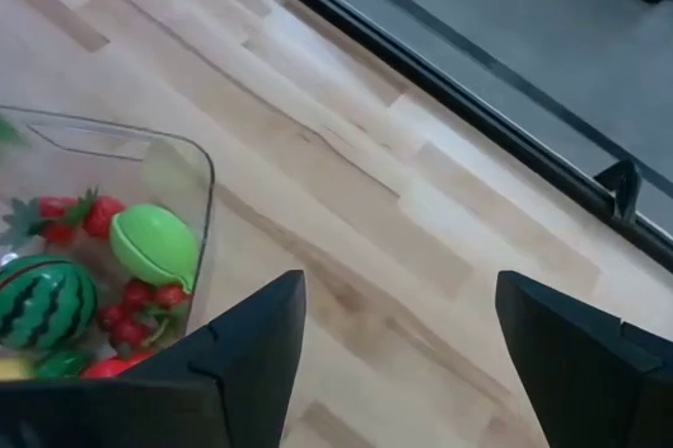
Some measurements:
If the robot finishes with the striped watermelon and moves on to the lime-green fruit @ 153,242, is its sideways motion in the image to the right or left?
right
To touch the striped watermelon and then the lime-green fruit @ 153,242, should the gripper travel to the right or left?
right
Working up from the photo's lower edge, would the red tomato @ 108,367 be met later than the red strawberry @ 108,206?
no
